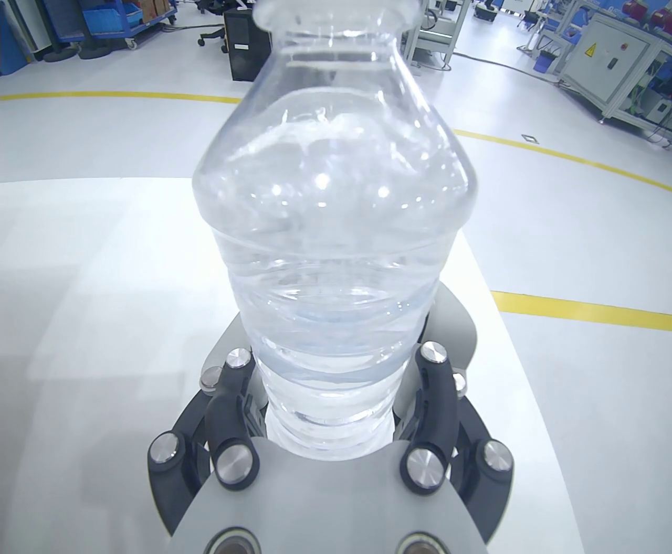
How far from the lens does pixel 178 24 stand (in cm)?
275.1

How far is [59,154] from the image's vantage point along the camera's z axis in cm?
128.5

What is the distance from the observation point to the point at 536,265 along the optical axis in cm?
113.2

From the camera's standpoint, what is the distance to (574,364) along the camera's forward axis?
882 millimetres

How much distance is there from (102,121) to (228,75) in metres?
1.030

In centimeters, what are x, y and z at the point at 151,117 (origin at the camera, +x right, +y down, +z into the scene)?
(-114.8, -106.8, 155.1)

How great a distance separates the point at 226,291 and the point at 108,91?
256.8 centimetres

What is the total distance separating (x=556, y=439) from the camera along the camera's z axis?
73.7 centimetres

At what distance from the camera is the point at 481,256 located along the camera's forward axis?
3.698 ft

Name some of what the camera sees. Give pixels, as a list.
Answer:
- clear water bottle [337,209]

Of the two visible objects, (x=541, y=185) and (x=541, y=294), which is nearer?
(x=541, y=294)

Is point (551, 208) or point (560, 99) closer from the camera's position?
point (551, 208)

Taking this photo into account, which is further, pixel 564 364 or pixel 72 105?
pixel 72 105

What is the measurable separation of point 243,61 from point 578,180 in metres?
2.544

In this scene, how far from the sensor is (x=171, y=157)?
134.9 centimetres

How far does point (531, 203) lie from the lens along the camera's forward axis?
139.6 centimetres

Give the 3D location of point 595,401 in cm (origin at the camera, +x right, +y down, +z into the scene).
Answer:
(88.7, 38.9, 81.1)

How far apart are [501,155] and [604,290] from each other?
106.5 centimetres
